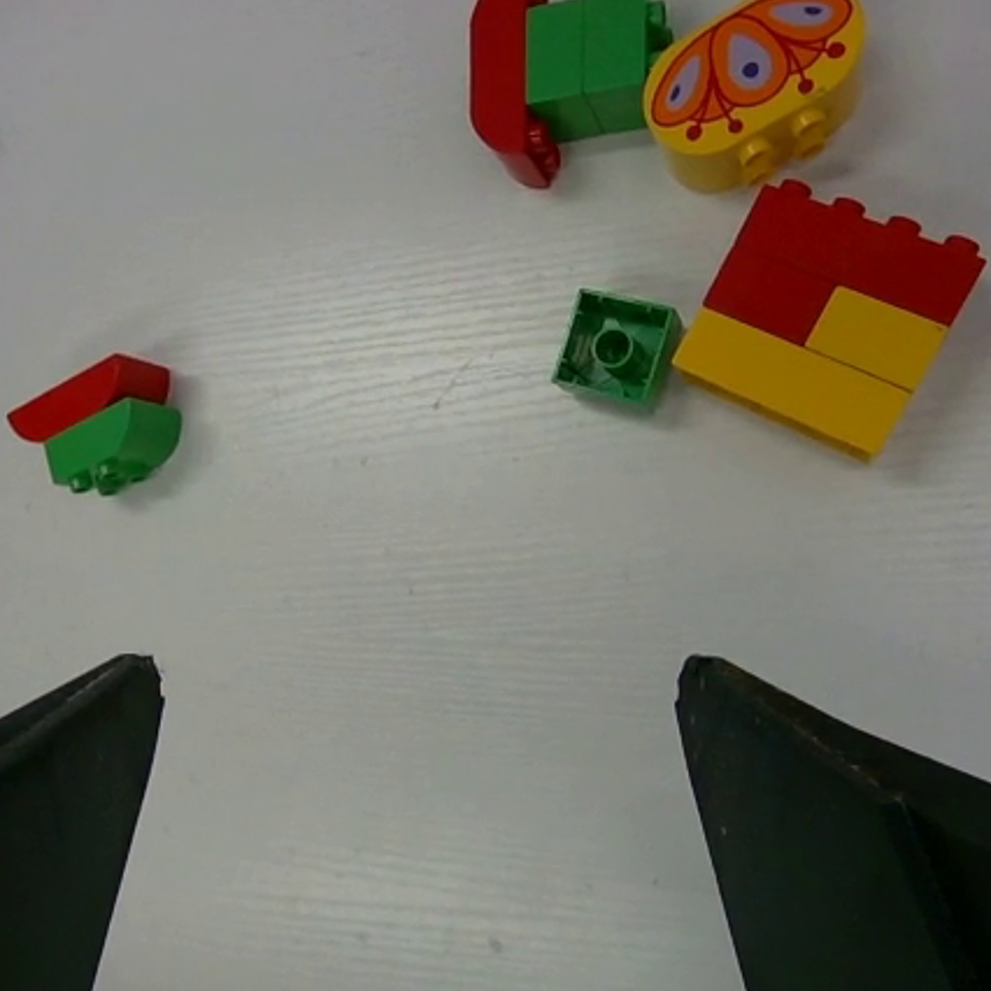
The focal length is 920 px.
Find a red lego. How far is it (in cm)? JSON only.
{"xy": [119, 378], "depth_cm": 35.9}
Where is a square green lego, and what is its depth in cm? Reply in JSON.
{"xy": [619, 343], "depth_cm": 29.6}
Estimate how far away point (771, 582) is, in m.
0.288
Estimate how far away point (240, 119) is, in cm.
37.1
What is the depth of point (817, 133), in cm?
26.8
